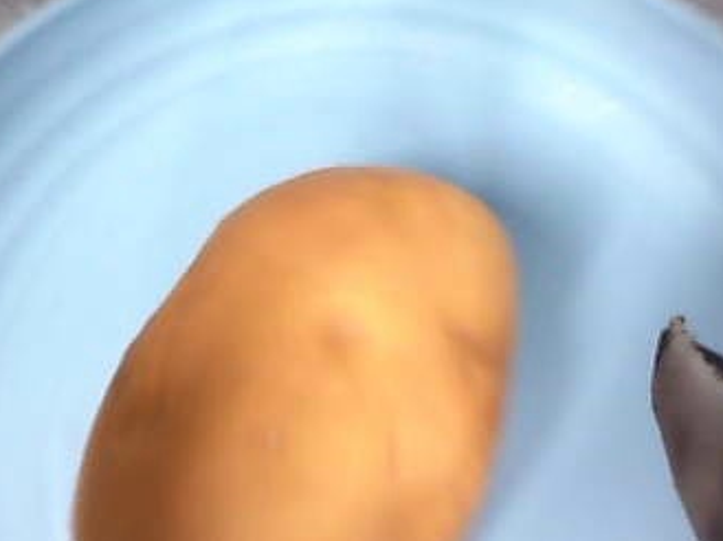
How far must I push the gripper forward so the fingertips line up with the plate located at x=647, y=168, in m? 0.066 m
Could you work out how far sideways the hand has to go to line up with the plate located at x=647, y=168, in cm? Right by 6.6 cm
